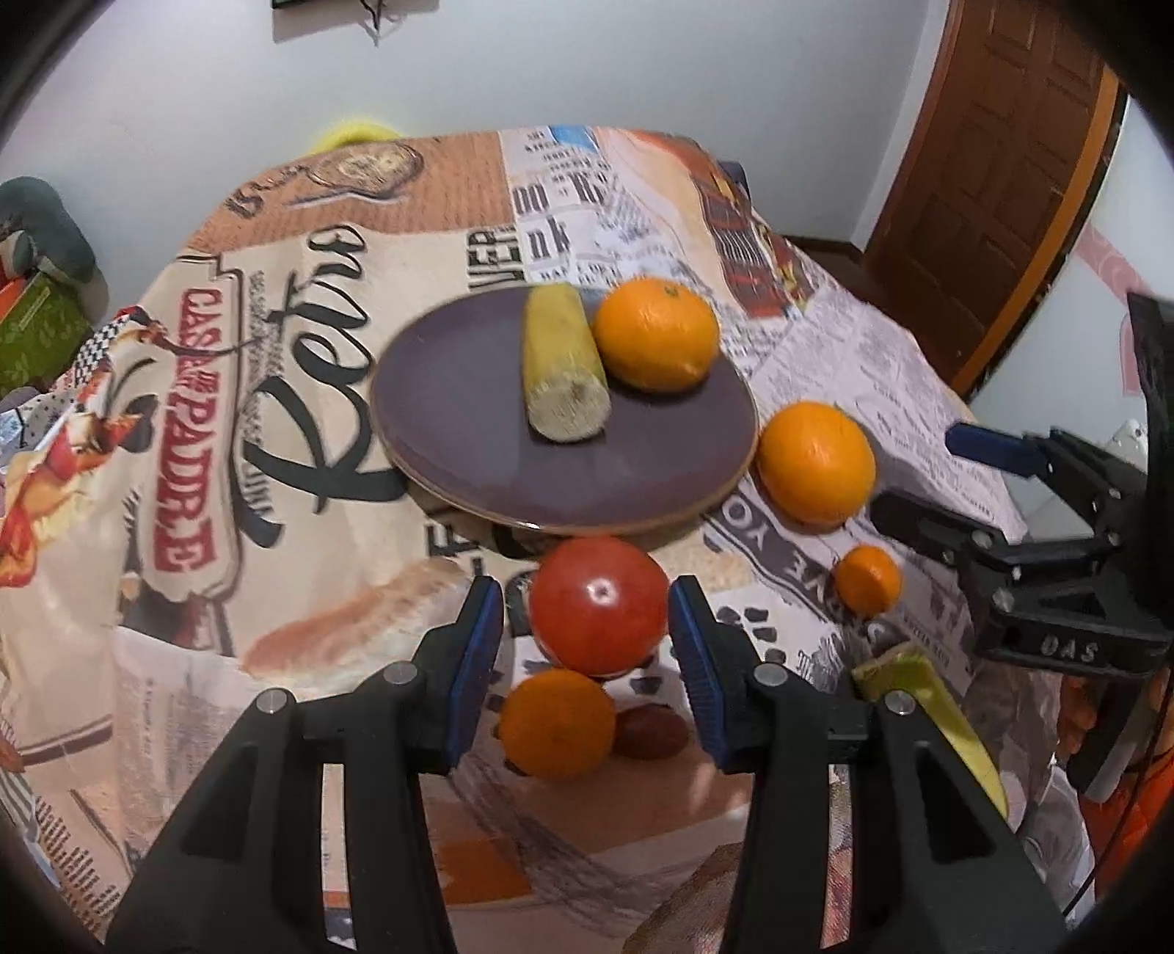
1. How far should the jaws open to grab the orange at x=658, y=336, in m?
Around 0.064 m, I'd say.
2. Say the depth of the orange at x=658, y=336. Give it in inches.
About 8.2 in from the camera.
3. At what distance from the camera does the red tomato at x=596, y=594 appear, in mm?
About 133 mm.
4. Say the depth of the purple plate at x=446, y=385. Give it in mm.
221 mm, roughly.
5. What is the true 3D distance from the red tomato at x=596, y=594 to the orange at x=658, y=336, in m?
Close to 0.131 m.
